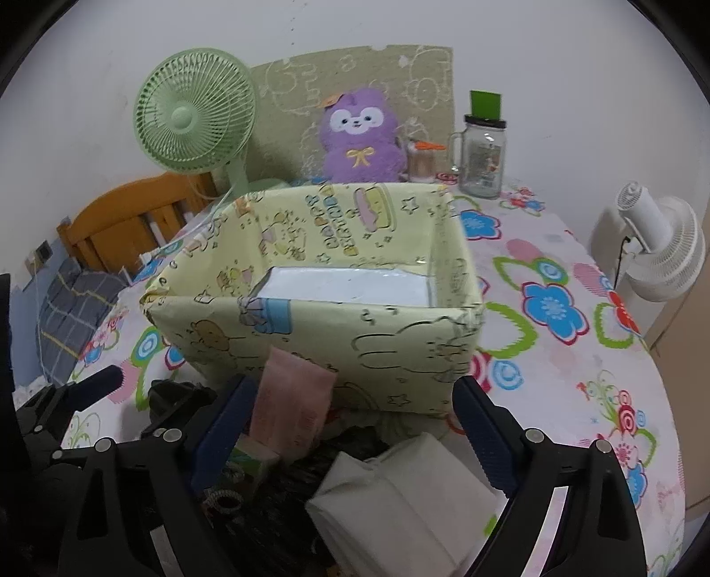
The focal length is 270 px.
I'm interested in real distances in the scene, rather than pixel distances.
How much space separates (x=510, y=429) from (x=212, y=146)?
0.458m

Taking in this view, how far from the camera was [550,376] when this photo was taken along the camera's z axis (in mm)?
171

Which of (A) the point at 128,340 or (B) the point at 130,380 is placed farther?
(A) the point at 128,340

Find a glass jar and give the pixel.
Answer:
(482,156)

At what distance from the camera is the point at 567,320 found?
0.206m

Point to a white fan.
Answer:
[657, 249]

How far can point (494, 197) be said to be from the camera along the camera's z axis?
40.0 cm

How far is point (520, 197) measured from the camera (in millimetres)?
408

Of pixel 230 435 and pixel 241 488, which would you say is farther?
pixel 241 488

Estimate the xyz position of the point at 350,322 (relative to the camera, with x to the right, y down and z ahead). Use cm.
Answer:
(-0.1, 0.7, 11.1)

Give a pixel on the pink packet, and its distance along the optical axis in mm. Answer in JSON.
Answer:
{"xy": [293, 400], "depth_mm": 131}

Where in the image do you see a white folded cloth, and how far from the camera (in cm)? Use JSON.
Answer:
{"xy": [400, 497], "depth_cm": 9.6}

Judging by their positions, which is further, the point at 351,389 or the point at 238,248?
the point at 238,248

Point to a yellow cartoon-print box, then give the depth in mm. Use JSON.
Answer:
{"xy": [320, 337], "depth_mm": 121}

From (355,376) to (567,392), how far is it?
0.171 meters

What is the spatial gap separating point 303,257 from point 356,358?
171 mm

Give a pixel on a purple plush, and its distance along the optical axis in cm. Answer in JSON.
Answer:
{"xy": [360, 138], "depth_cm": 38.8}

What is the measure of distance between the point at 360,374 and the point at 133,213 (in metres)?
0.874

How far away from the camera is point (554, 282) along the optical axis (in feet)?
0.805

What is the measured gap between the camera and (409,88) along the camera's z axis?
399 mm

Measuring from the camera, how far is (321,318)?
11.3cm

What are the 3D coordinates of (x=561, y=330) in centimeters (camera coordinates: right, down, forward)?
(19.4, 2.5, 19.9)

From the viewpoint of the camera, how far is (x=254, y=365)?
15.1 cm
